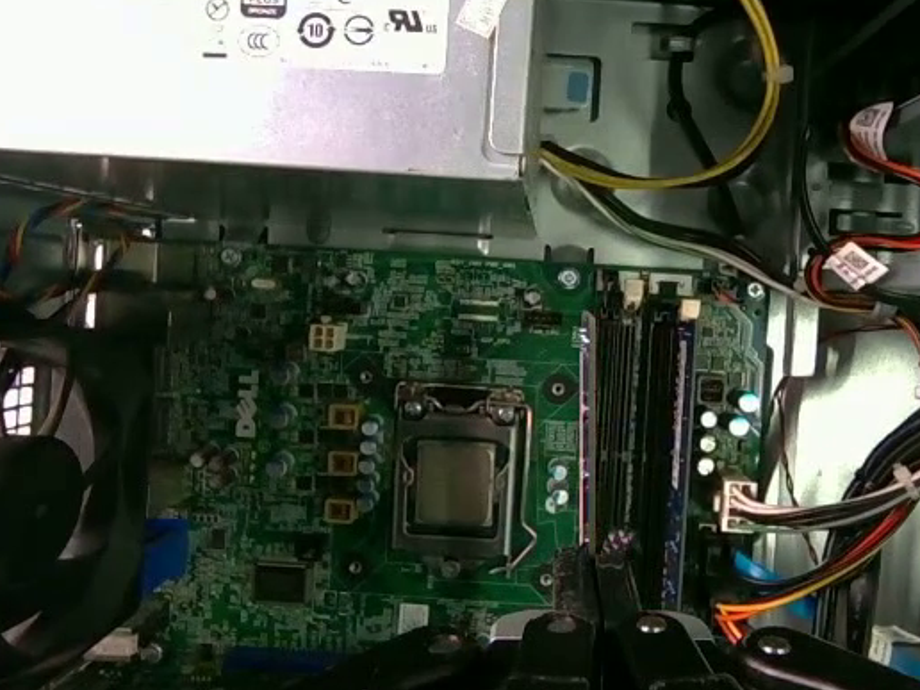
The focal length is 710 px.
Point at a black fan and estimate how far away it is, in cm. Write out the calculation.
Pixel: (61, 482)
Endpoints: (65, 328), (65, 660)
Size in pixels = 660 - 328 = 332 px
Actual size ≈ 9.3 cm
Distance from the camera = focal length · actual size / size in pixels = 710 · 9.3 / 332 = 19.9 cm
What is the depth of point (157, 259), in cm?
25.0
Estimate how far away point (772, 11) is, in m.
0.282
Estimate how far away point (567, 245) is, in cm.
28.6
